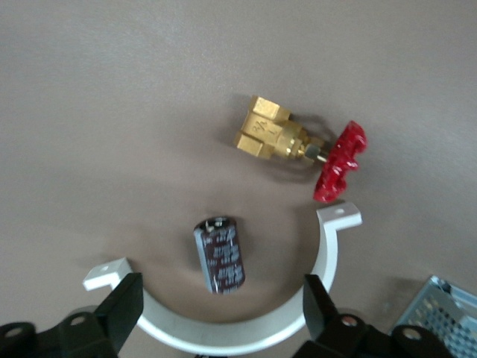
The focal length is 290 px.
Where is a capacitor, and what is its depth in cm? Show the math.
Location: (221, 254)
Opposite edges: (213, 218), (226, 293)
Span in the image = √((226 − 213)² + (293 − 218)²) = 76 px
Physical span ≈ 5.4 cm
Depth = focal length × physical span / span in the image = 290 × 5.4 / 76 = 20.6 cm
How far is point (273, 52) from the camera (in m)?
0.186
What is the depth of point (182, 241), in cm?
22.1
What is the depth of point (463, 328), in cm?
19.2
